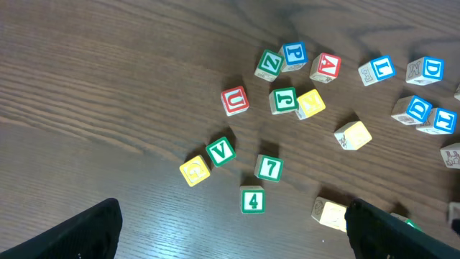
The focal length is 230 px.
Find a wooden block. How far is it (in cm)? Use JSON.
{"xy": [425, 68], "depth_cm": 32.6}
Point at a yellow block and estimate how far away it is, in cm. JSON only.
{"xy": [312, 105], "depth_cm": 31.3}
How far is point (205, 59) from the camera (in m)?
0.342
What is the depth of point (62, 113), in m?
0.326
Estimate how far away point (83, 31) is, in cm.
33.6
